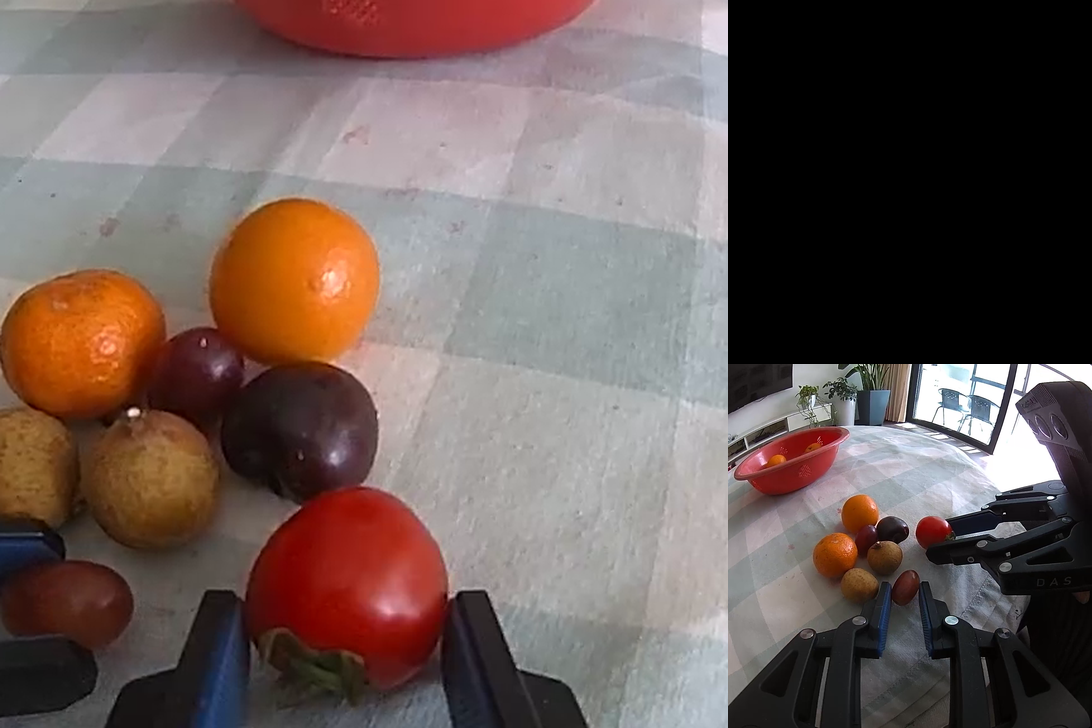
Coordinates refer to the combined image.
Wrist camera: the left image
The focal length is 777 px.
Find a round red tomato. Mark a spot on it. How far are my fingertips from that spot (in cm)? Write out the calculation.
Where the fingertips would meet: pixel (347, 631), depth ≈ 12.9 cm
Round red tomato: pixel (345, 588), depth ≈ 11.1 cm
Forward = object depth - fingertip depth = 11.1 - 12.9 = -1.8 cm
Right of the fingertips ≈ 0.0 cm
Down from the fingertips ≈ -1.2 cm
Total distance = sqrt(forward^2 + right^2 + down^2) = sqrt((-1.8)^2 + 0.0^2 + (-1.2)^2) = 2.2 cm
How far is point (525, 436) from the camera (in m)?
0.16
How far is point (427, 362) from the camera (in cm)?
17.0
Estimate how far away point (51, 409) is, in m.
0.16
